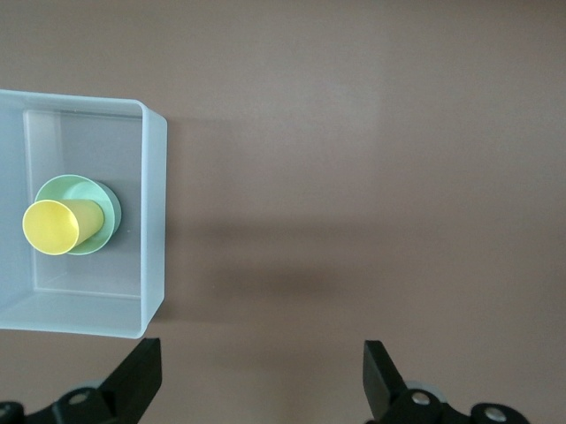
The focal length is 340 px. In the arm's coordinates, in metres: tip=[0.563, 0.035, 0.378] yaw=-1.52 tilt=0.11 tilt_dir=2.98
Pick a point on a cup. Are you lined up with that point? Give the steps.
Cup: at (56, 225)
Where the gripper would land: (284, 207)
Offset right in the picture ≈ -0.306 m
Offset up in the picture ≈ -0.002 m
Picture right, in the arm's axes = (cos(yaw), sin(yaw)) = (cos(-1.52), sin(-1.52)) = (0.051, -0.999)
Picture up, in the arm's axes = (-sin(yaw), cos(yaw)) = (0.999, 0.051)
Move = offset right × picture right + offset up × picture up = -0.306 × (0.051, -0.999) + (-0.002) × (0.999, 0.051) = (-0.018, 0.306) m
Target = tip + move = (0.563, 0.035) + (-0.018, 0.306) = (0.545, 0.341) m
Distance to move = √((-0.018)² + 0.306²) = 0.307 m
Lined up (within 0.02 m)? 0.307 ≥ 0.02, so no
